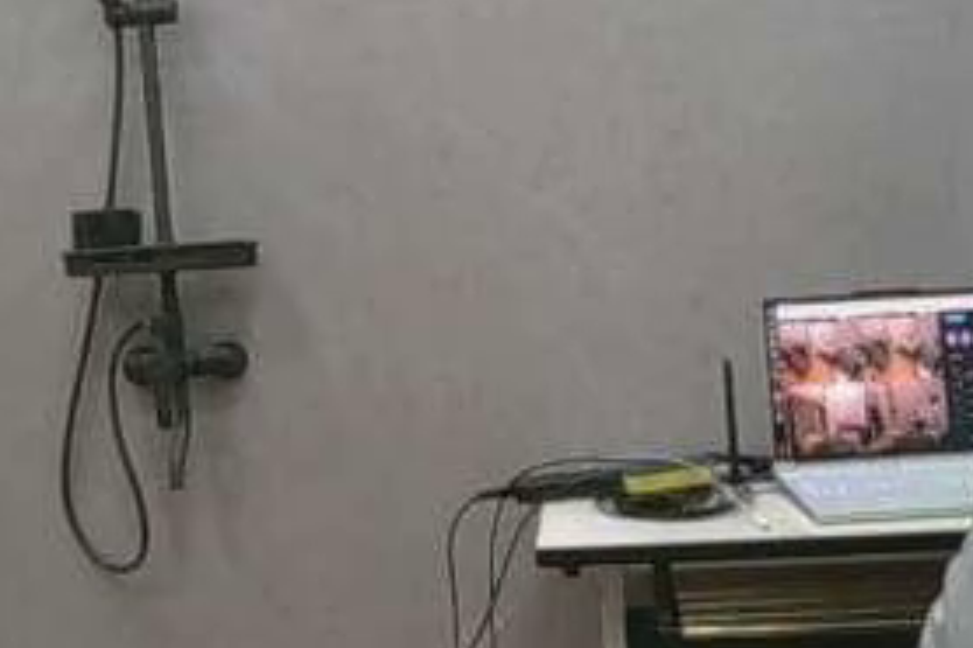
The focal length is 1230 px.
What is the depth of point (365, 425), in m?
1.886
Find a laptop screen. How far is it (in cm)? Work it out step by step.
Pixel: (890, 373)
Endpoints: (887, 294), (898, 454)
Size in the image = √((898 - 887)² + (454 - 294)²) = 160 px
Real size ≈ 21.9 cm
Distance from the camera = focal length × real size / size in the image = 1230 × 21.9 / 160 = 168.4 cm
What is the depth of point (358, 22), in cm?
181.3
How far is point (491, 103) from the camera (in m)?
1.816
